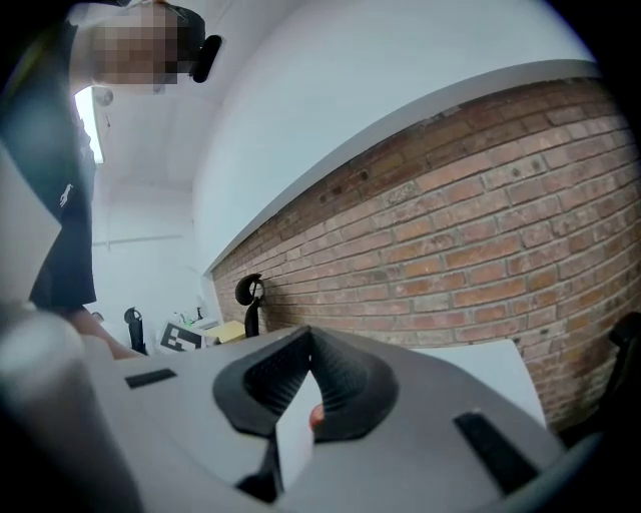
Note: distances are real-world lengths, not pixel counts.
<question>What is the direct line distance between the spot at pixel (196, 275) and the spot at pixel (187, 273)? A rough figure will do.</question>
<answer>Around 14cm</answer>
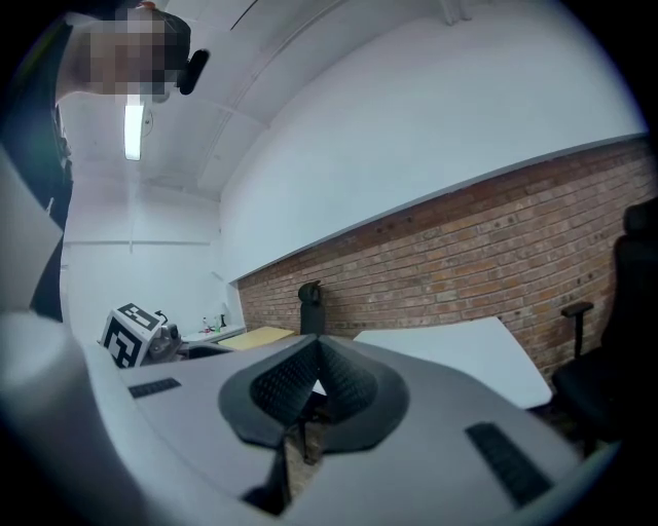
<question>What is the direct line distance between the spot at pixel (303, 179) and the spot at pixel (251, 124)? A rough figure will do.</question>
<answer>Around 115cm</answer>
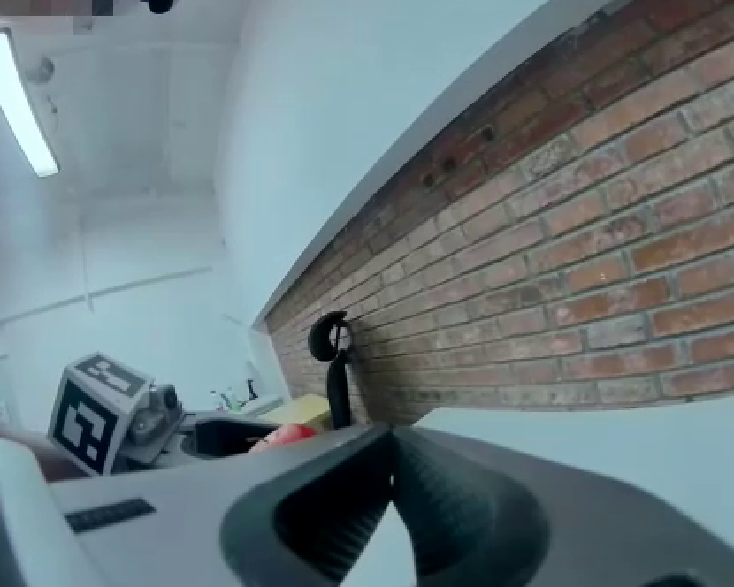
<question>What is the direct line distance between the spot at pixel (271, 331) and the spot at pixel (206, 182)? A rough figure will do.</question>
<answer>Around 169cm</answer>
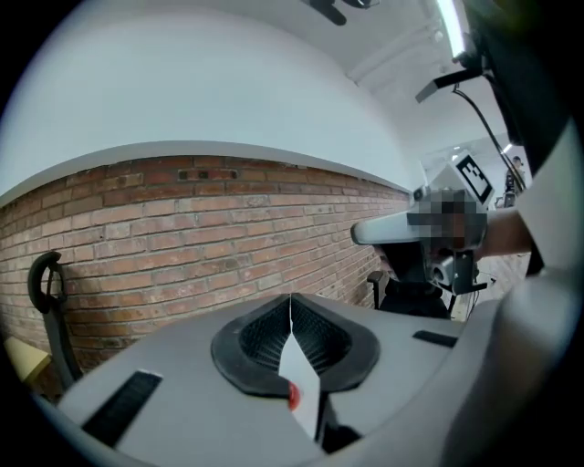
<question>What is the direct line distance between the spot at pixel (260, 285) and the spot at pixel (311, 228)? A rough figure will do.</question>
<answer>Around 37cm</answer>
